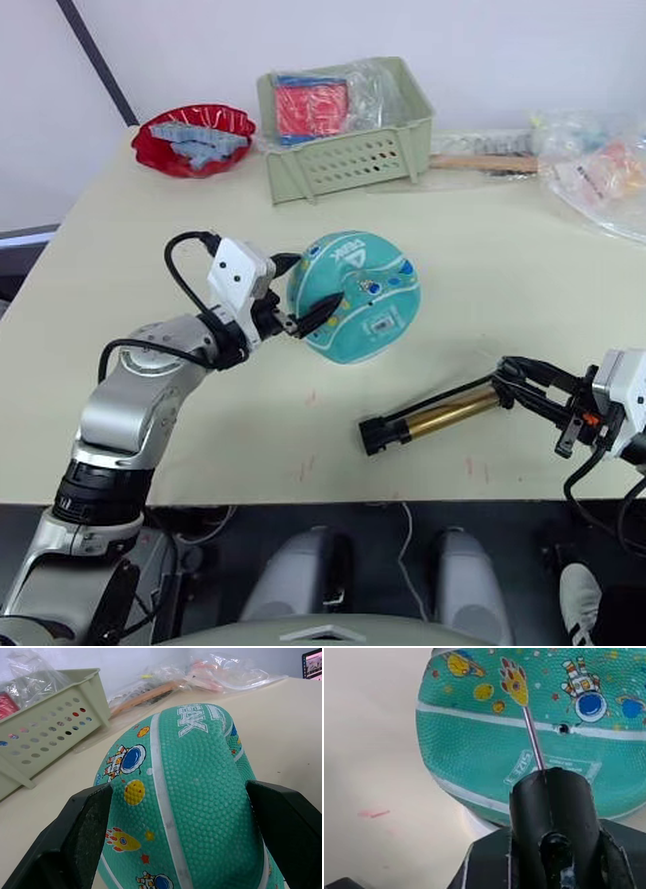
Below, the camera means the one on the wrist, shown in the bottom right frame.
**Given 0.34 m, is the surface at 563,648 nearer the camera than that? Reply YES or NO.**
YES

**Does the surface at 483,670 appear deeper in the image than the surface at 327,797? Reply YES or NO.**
NO

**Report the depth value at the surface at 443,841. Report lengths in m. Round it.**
0.31

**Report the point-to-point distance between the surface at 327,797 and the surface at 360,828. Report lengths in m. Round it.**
0.05

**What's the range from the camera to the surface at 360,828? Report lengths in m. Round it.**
0.32

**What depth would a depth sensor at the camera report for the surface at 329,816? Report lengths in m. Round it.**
0.33

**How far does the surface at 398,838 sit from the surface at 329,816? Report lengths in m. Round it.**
0.06

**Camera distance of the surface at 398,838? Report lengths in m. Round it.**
0.31

